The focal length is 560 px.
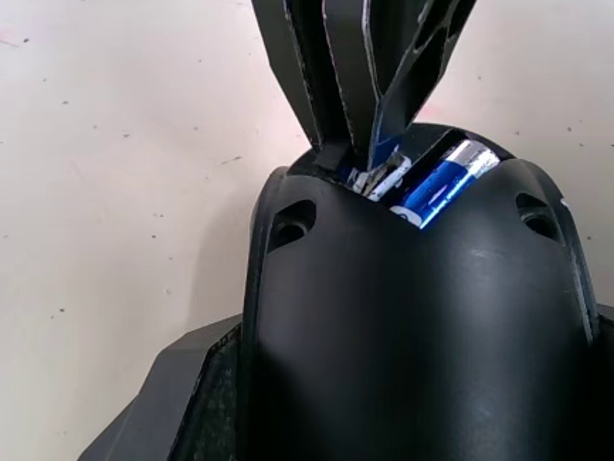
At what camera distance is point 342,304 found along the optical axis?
0.083 m

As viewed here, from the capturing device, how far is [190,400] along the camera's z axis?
0.067 meters

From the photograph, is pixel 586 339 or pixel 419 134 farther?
pixel 419 134

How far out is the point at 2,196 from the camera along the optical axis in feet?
0.462

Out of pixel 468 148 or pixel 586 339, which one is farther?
pixel 468 148

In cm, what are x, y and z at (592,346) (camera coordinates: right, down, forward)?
(4.4, 1.8, 8.1)

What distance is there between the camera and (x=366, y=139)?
9.7 centimetres

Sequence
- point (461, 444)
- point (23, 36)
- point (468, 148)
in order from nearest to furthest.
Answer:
point (461, 444), point (468, 148), point (23, 36)

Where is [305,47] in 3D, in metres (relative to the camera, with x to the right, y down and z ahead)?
(0.000, -0.027, 0.085)

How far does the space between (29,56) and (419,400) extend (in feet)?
0.496

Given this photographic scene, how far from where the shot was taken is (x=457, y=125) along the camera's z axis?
0.138m

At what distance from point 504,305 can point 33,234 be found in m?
0.105

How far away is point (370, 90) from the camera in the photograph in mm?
85

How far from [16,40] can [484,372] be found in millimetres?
164

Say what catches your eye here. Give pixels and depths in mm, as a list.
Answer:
- battery (440, 183): 98 mm

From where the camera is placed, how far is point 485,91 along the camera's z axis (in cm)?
14.4

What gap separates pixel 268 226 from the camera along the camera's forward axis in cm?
9.3
